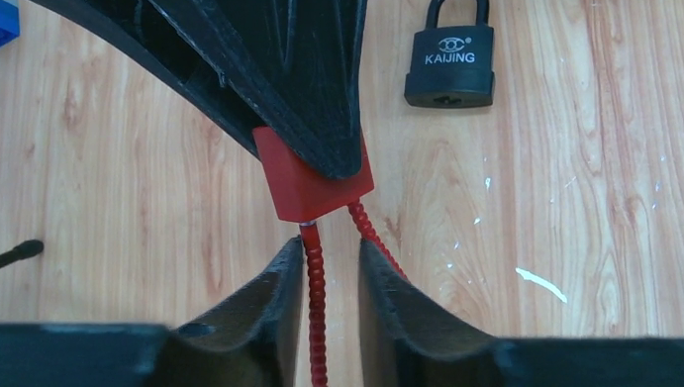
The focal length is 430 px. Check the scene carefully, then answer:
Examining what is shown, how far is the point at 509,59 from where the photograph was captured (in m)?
0.290

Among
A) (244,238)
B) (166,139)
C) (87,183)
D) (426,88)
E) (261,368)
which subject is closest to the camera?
(261,368)

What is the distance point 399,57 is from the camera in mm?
320

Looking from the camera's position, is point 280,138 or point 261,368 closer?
point 261,368

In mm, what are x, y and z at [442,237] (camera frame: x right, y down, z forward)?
(68, 30, 292)

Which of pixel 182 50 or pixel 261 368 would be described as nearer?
pixel 261 368

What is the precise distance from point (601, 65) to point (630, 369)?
29.0 centimetres

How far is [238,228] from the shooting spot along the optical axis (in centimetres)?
35.4

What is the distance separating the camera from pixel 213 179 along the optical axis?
1.216 ft

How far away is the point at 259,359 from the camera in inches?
2.44

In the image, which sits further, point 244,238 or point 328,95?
point 244,238

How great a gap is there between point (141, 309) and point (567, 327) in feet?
1.126

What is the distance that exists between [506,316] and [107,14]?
263mm

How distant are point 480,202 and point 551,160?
0.051 metres

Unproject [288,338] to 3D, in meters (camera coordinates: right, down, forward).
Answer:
(-0.013, 0.035, 0.102)

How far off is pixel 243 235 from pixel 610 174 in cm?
26.5

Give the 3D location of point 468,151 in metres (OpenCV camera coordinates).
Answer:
(0.086, -0.028, 0.293)

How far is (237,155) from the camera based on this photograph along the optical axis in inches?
14.32

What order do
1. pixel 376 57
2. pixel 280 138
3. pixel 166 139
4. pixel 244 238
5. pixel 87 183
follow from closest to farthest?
pixel 280 138 < pixel 376 57 < pixel 244 238 < pixel 166 139 < pixel 87 183

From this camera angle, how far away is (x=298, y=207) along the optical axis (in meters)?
0.125

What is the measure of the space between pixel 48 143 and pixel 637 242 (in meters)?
0.543

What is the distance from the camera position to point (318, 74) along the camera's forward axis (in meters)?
0.117

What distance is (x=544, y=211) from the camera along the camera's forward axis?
0.271 metres
